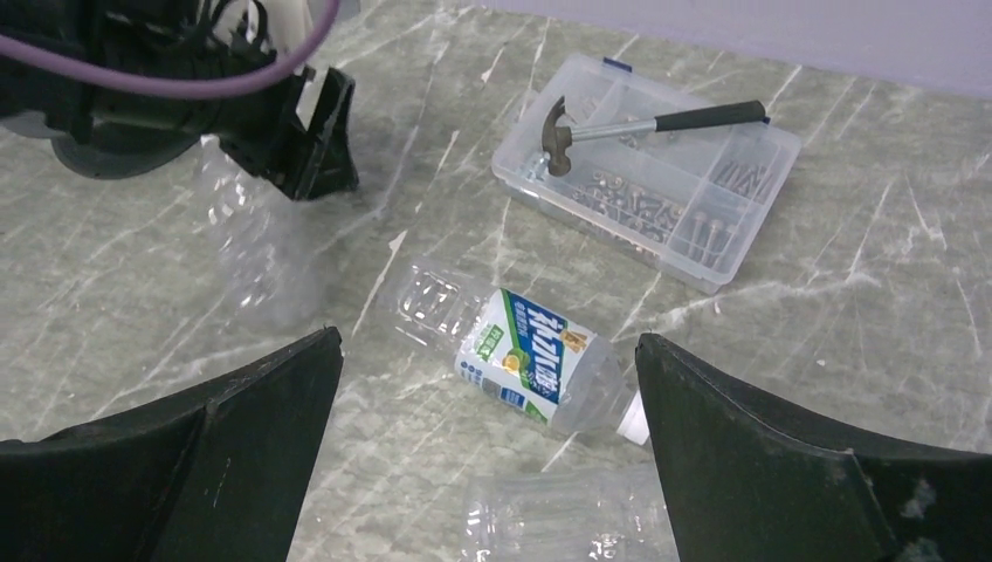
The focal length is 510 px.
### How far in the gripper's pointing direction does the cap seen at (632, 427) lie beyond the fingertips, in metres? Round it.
0.05 m

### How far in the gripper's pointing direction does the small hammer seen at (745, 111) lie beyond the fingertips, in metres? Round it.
0.26 m

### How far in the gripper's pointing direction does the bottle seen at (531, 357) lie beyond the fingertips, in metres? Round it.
0.08 m

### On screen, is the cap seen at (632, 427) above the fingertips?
no

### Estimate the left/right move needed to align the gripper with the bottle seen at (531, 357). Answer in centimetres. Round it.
right 2 cm

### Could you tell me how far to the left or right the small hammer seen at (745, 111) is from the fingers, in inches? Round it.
right 7 in

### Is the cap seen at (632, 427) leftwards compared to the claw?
no

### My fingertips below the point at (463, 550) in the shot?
no

